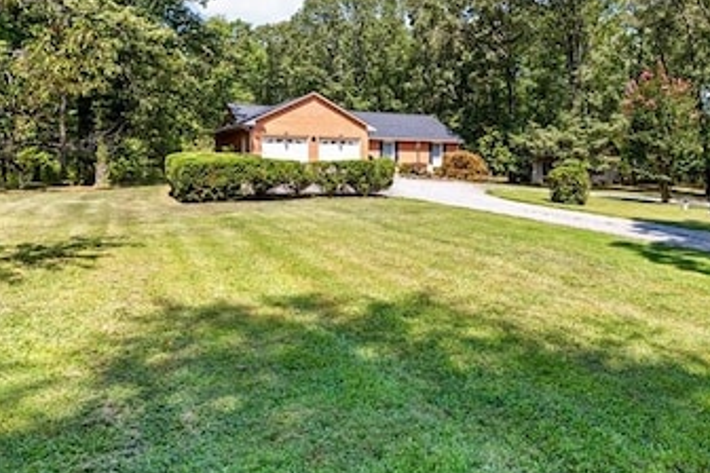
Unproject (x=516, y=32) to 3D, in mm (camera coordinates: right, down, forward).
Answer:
(9671, -12155, 34506)

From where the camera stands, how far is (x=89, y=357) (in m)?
5.36

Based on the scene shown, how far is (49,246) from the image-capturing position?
34.9ft

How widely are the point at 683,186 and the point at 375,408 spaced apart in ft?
110

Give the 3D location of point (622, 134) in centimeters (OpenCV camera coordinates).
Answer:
(1206, -460, 2589)

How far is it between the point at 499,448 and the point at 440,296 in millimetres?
3516

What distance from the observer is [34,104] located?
7863mm

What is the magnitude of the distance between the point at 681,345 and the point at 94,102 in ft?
80.4

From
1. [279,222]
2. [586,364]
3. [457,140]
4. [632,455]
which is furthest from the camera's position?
[457,140]

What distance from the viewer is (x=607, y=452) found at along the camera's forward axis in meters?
3.41

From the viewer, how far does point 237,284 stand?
25.6 feet

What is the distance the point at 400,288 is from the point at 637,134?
64.4ft

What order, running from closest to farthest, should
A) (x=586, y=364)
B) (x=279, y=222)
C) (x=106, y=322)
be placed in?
(x=586, y=364)
(x=106, y=322)
(x=279, y=222)

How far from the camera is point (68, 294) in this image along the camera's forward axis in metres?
7.41

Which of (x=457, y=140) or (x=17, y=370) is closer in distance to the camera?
(x=17, y=370)

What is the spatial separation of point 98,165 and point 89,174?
4706mm

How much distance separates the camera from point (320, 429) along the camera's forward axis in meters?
3.90

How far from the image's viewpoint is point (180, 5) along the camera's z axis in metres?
24.0

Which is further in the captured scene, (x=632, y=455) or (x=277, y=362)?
(x=277, y=362)

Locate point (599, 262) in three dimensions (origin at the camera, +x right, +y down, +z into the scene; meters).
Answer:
(3.62, 0.39, 8.72)

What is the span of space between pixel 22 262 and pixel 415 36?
123ft

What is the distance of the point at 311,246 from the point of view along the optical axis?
1042cm

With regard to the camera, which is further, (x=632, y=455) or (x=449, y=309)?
(x=449, y=309)
